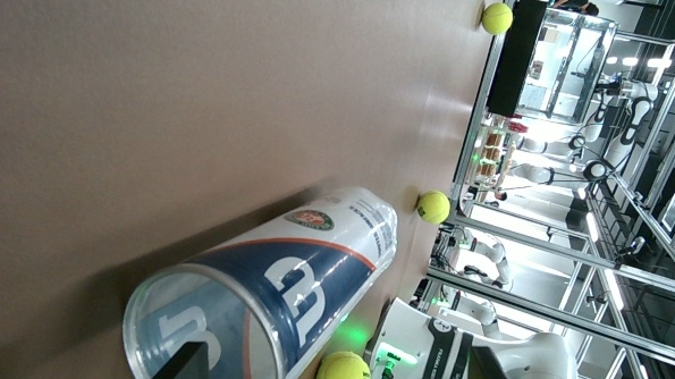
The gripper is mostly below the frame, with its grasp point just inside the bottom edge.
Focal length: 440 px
If the jaws kept going straight ahead, would they pass within 0.02 meters of the tennis can at (267, 313)?
No

How far does the arm still need to advance before the fingertips are even with the tennis can at (267, 313)? Answer in a sentence.
The approach depth from the fingertips to the tennis can at (267, 313) is about 0.019 meters.

